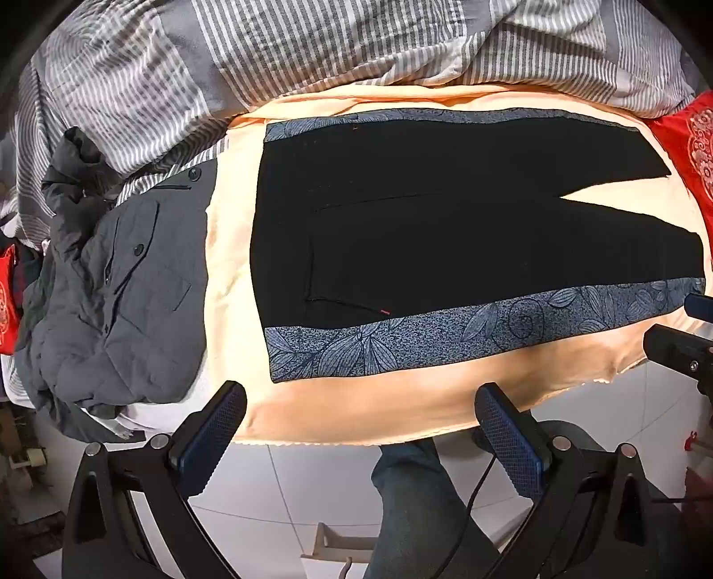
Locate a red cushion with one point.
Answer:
[686, 143]

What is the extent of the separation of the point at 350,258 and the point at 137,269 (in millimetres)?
357

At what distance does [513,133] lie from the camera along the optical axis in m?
0.313

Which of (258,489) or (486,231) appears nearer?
(486,231)

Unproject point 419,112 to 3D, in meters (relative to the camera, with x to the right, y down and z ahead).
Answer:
(0.091, -0.282, 0.335)

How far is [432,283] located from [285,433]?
241 mm

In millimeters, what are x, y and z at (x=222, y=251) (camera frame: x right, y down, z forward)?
(-165, -59, 303)

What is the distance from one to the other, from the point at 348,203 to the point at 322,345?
0.512 feet

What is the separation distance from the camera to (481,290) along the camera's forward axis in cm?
26.4

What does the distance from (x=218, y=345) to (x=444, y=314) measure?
0.256m

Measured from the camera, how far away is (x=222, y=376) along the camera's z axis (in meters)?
0.293

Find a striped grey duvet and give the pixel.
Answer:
[312,49]

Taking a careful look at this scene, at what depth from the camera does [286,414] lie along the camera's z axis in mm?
291

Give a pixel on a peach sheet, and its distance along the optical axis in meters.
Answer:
[357, 401], 0.282 meters

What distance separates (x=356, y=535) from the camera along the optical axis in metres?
0.656

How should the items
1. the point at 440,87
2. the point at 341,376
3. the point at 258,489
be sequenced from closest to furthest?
the point at 341,376 < the point at 440,87 < the point at 258,489

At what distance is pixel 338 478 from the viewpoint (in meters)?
0.701

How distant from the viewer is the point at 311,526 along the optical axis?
672 mm

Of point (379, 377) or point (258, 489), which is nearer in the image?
point (379, 377)

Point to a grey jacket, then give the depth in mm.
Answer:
(120, 285), 343 mm

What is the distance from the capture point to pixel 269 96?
1.112 feet
